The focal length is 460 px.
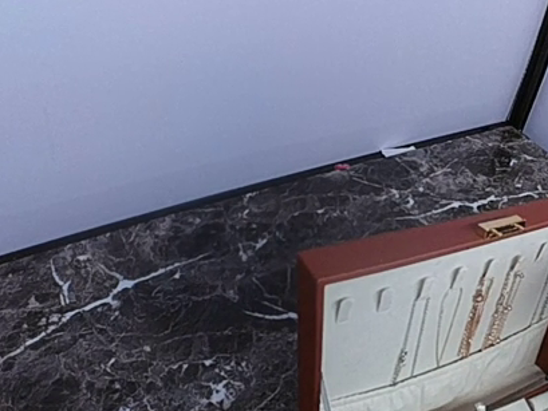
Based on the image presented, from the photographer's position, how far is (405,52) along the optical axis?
2.029ft

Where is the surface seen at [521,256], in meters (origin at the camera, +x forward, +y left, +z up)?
(0.277, -0.166, -0.034)

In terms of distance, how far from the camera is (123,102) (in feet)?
1.55

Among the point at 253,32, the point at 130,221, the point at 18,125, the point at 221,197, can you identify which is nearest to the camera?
the point at 18,125

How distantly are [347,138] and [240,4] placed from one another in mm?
278

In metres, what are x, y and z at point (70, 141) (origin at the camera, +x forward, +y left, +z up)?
(0.468, 0.223, 0.070)

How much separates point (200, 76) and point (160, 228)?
18.3 cm

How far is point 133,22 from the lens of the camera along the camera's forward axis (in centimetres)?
42.4

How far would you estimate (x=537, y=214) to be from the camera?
0.25 m

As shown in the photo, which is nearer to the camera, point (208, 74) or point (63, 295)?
point (63, 295)

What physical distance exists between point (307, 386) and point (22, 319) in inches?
12.99

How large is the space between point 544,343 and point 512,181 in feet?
1.30

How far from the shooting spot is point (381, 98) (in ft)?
2.14

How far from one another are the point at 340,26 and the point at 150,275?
37.4 centimetres

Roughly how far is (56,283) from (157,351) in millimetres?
146

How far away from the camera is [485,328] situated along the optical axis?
29.9cm

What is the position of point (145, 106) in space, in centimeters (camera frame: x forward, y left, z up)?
(48.9, 14.3, 10.9)

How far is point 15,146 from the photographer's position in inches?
17.21

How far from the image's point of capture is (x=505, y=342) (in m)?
0.31

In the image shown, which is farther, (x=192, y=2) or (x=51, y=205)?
(x=51, y=205)

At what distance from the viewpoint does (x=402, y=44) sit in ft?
1.99

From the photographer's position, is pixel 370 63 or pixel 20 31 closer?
pixel 20 31

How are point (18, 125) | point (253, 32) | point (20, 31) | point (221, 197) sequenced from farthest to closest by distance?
point (221, 197) > point (253, 32) > point (18, 125) > point (20, 31)
